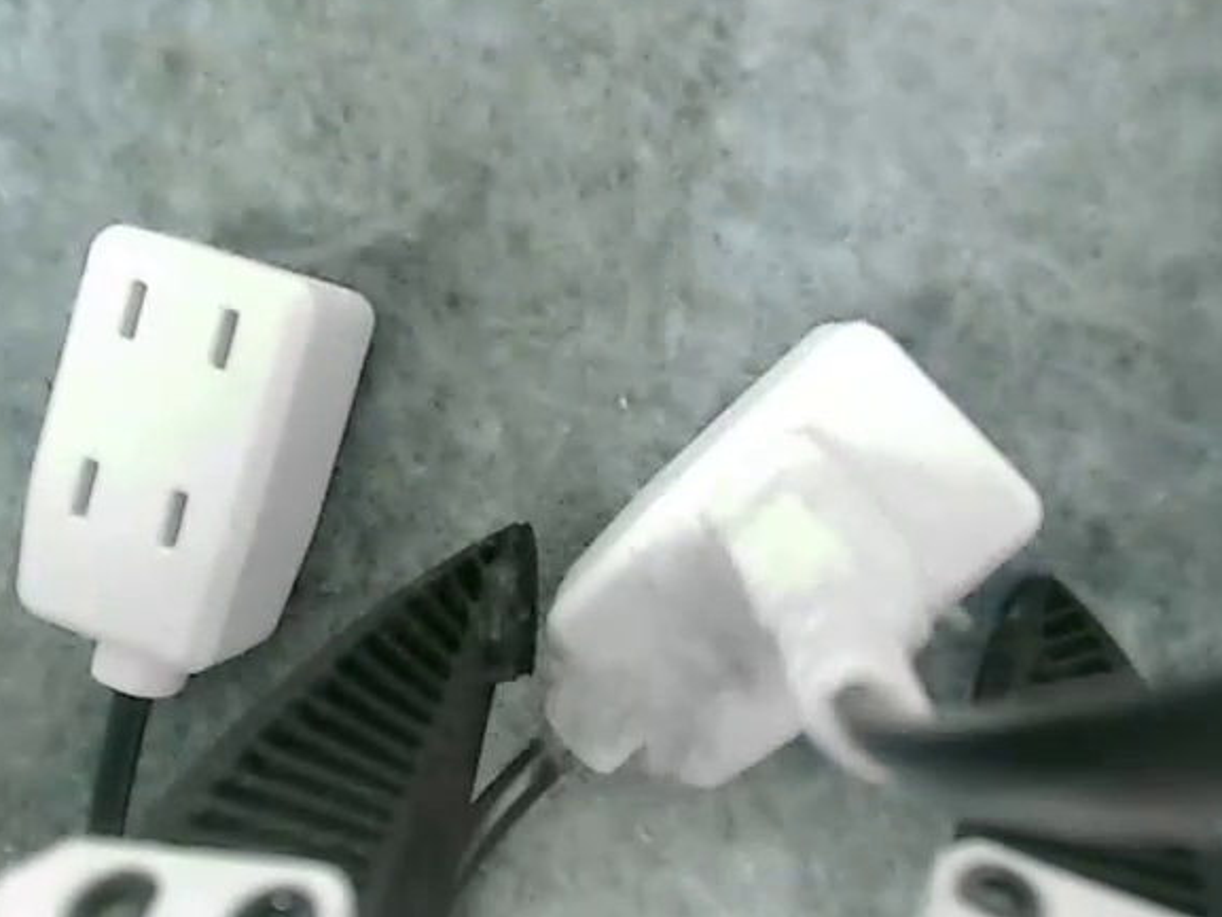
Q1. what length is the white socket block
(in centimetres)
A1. Approx. 5.7 centimetres.

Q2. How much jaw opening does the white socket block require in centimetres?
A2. Approx. 3.4 centimetres.

